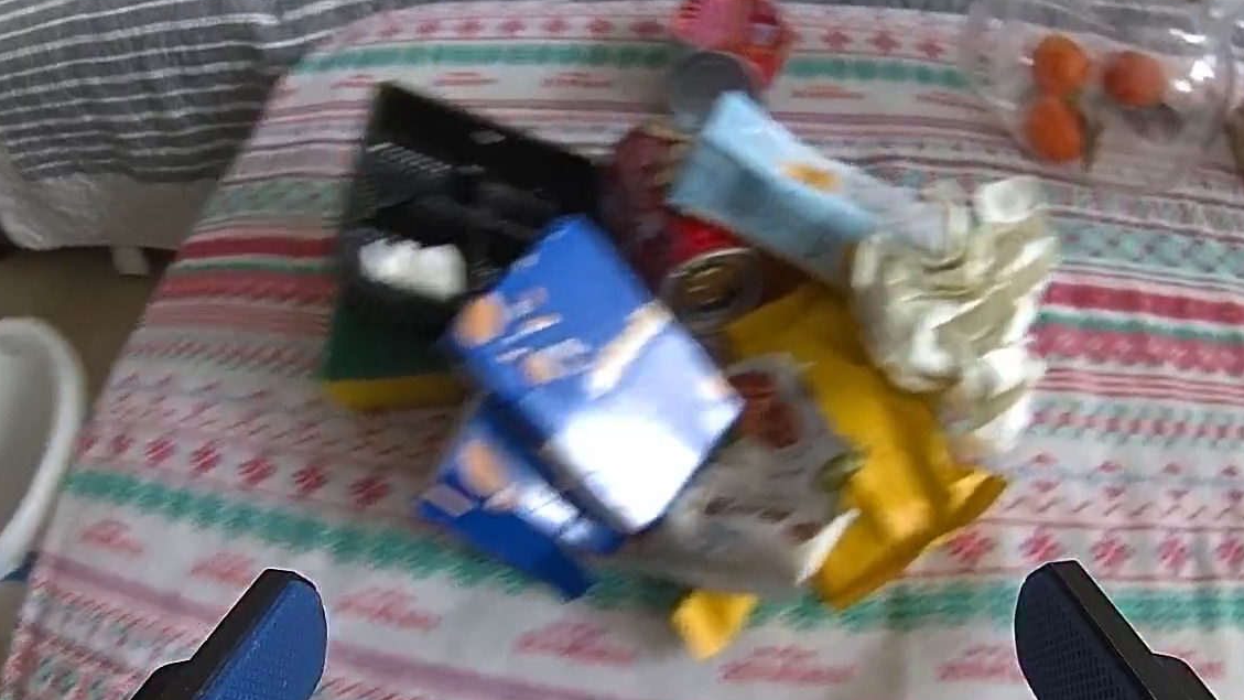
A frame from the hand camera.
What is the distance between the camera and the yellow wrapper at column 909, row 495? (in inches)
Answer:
Approx. 10.4 in
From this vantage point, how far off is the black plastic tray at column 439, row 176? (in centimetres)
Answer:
Approx. 32.9 cm
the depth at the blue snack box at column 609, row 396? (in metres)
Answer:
Approx. 0.255 m
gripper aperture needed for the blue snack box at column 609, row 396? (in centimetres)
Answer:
Approx. 9.0 cm
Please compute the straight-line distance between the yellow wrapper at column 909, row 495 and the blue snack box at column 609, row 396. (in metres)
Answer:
Approx. 0.110 m
